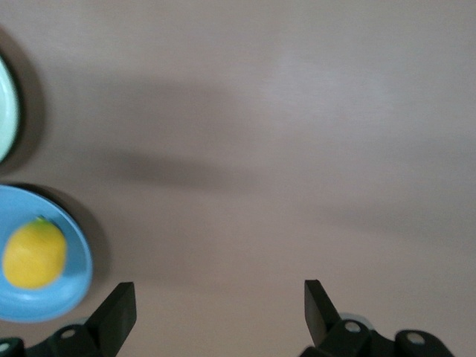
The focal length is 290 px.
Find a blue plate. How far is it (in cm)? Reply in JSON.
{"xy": [76, 291], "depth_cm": 39.2}
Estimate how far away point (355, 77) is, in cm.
33.7
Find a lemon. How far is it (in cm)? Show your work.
Location: (33, 254)
Endpoints: (18, 230), (51, 282)
Apparent size = √((51 - 18)² + (282 - 230)²) = 62 px
Physical size ≈ 7.5 cm
Distance from the camera = focal length × physical size / apparent size = 290 × 7.5 / 62 = 35.1 cm
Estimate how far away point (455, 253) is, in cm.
40.7
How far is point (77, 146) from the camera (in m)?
0.35
